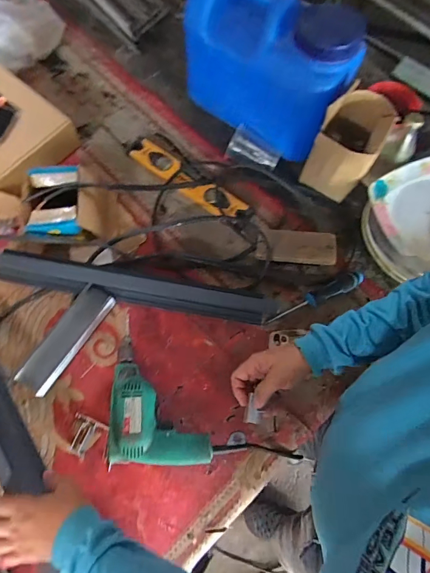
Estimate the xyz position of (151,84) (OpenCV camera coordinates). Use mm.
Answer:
(-144, -459, 838)

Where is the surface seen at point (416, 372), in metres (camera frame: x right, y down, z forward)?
(0.173, 0.074, 0.318)

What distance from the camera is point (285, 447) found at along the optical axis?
59.9 centimetres

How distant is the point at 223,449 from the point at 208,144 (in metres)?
0.60

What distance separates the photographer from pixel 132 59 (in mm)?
877

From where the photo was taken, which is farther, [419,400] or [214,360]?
[214,360]

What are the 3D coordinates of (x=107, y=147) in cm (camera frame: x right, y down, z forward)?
(-22.8, -29.5, 78.1)

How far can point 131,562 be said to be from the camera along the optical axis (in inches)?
15.35

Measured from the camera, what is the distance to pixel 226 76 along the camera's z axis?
2.302 ft

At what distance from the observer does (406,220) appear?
0.69m

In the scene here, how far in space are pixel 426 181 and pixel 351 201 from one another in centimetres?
14.1

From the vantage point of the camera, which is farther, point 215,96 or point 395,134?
point 215,96

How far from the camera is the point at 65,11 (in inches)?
35.05

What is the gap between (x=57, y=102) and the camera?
81.5 cm

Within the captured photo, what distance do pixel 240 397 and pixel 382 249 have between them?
39.3 cm

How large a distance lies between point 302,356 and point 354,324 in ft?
0.27

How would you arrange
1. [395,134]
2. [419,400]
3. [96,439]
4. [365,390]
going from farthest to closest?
[395,134], [96,439], [365,390], [419,400]

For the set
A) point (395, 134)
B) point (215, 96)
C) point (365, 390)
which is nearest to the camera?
point (365, 390)

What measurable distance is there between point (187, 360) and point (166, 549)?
278mm

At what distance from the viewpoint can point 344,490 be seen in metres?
0.36

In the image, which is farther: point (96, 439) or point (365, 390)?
point (96, 439)

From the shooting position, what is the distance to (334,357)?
0.49 m

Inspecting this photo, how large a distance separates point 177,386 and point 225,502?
192 millimetres
